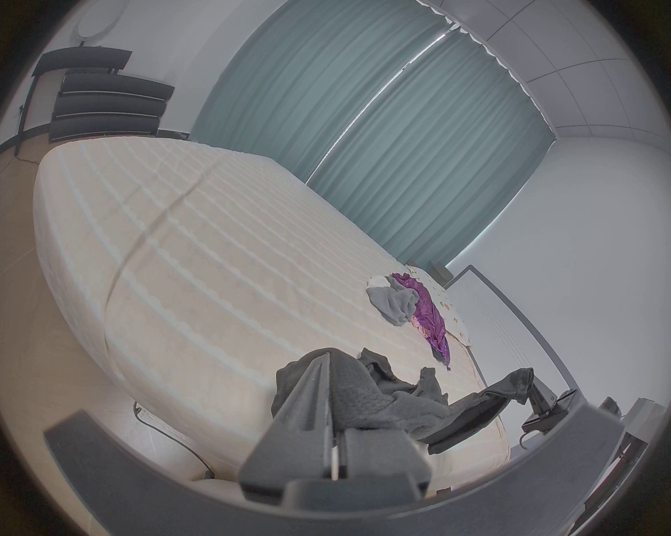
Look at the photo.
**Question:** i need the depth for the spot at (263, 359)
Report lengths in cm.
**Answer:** 24.7

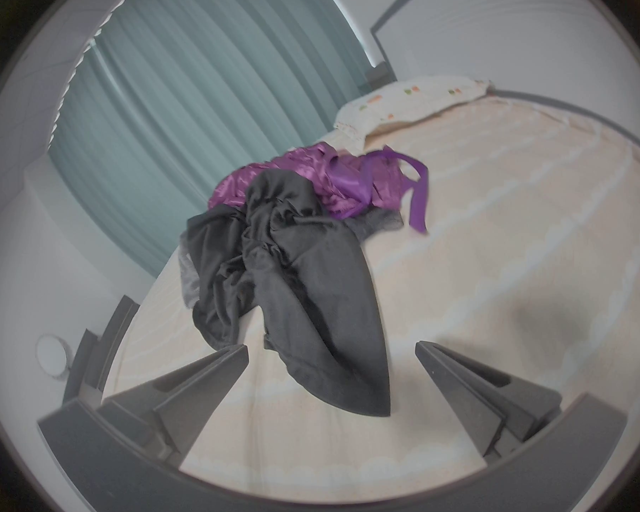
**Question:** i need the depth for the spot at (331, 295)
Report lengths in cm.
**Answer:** 16.2

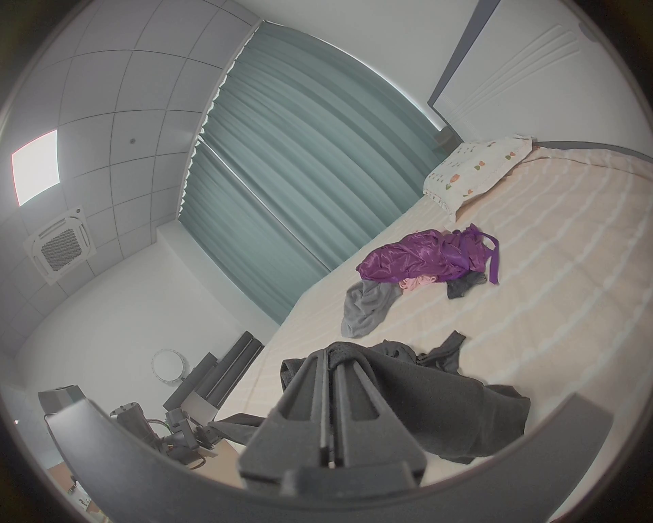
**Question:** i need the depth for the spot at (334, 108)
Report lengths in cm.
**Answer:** 123.0

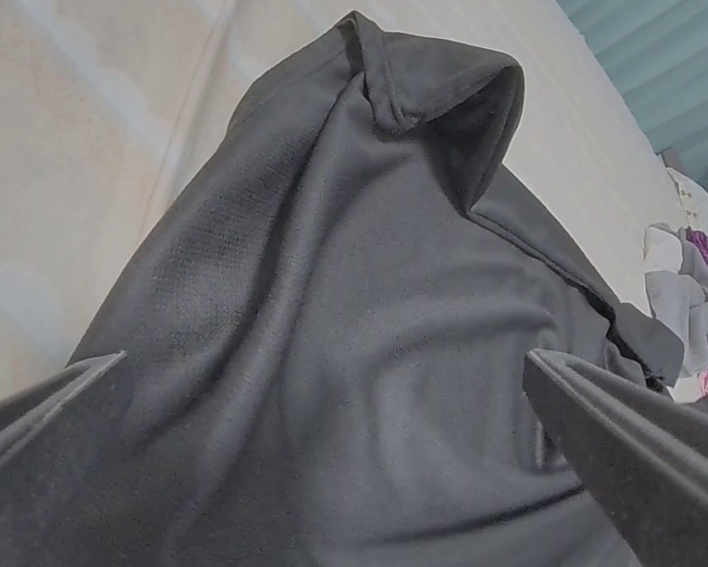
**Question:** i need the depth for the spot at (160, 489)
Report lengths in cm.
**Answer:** 11.7

